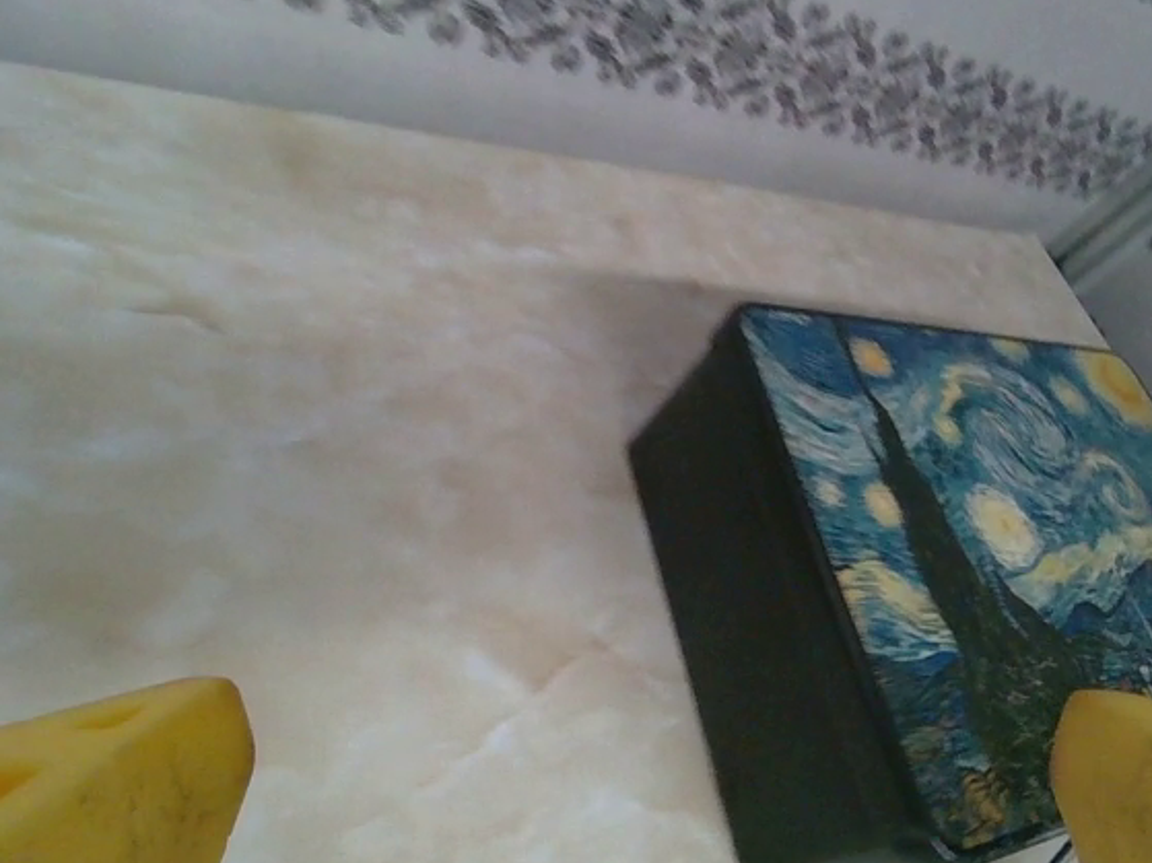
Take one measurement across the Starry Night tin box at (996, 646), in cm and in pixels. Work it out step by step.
True size ≈ 17.8 cm
Edge pixels: (910, 326), (1048, 835)
Size in pixels = √((1048 − 910)² + (835 − 326)²) = 527 px
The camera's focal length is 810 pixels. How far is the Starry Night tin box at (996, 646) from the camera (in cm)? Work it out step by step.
Depth = focal length × true size / size in pixels = 810 × 17.8 / 527 = 27.4 cm
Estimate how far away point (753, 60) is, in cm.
42.4
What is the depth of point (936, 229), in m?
0.567
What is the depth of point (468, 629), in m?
0.262
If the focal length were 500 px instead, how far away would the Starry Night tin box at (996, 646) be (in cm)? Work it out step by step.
Depth = focal length × true size / size in pixels = 500 × 17.8 / 527 = 16.9 cm
